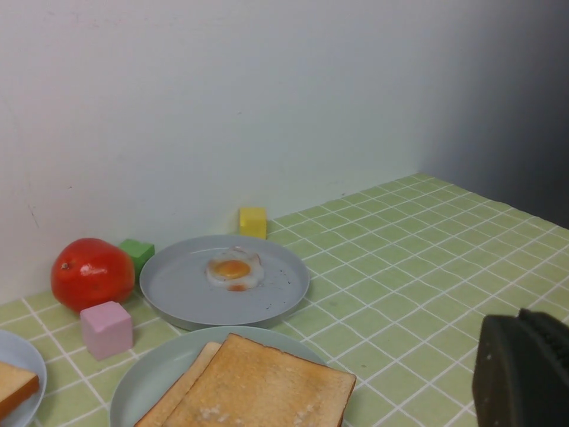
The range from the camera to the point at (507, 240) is 34 inches.
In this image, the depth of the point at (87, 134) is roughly 23 inches.
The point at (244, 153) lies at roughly 29 inches from the camera.
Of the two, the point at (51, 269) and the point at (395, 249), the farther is the point at (395, 249).
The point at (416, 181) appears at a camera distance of 44 inches.
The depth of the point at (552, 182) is 61 inches.
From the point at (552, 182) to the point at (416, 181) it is 27 inches.
